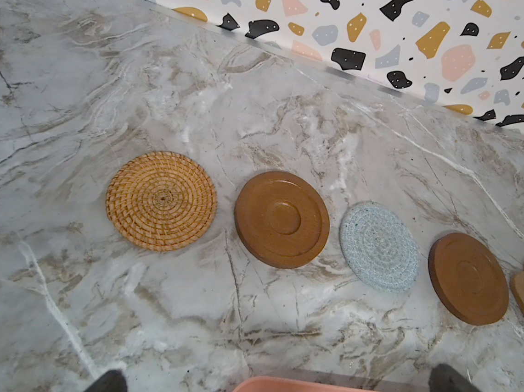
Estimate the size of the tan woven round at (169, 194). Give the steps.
Actual span ≈ 10.4 cm
Endpoints: (121, 233), (202, 168)
Span in pixels = √((202 − 121)² + (233 − 168)²) = 104 px
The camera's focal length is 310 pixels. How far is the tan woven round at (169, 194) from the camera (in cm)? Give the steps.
Distance = focal length × actual span ÷ span in pixels = 310 × 10.4 ÷ 104 = 31.0 cm
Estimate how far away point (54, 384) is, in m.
0.24
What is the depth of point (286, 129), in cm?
41.5
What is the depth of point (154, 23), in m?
0.43
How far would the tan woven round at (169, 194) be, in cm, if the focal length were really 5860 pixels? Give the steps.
Distance = focal length × actual span ÷ span in pixels = 5860 × 10.4 ÷ 104 = 586.0 cm
